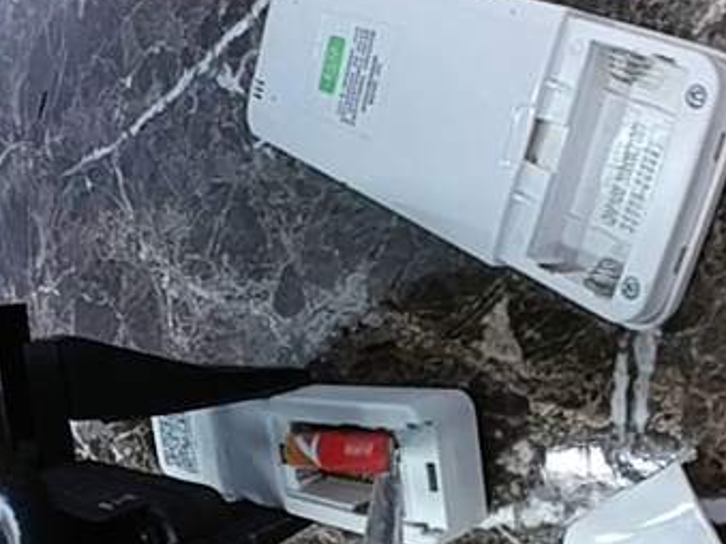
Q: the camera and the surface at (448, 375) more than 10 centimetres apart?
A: yes
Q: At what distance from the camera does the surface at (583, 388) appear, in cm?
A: 15.0 centimetres
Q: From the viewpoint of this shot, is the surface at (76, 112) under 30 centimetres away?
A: no
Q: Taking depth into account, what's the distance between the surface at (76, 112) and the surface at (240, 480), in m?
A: 0.256 metres
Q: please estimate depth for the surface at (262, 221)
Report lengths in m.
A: 0.241 metres
